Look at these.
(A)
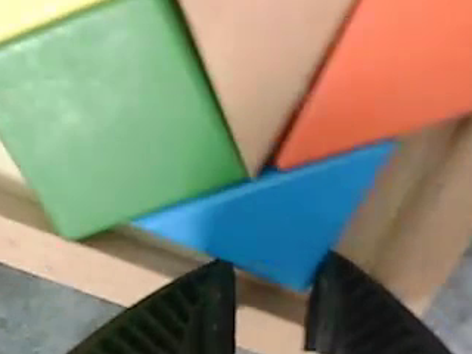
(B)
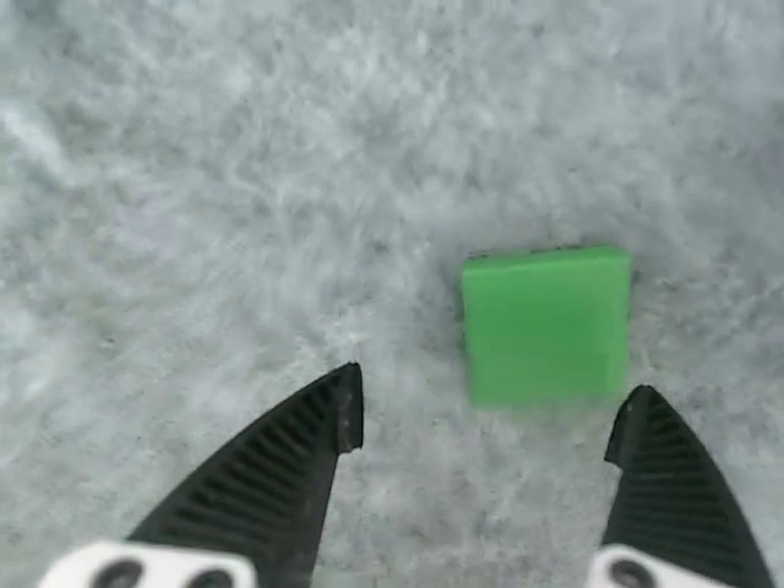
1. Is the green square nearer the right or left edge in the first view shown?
left
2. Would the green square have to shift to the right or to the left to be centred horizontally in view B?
left
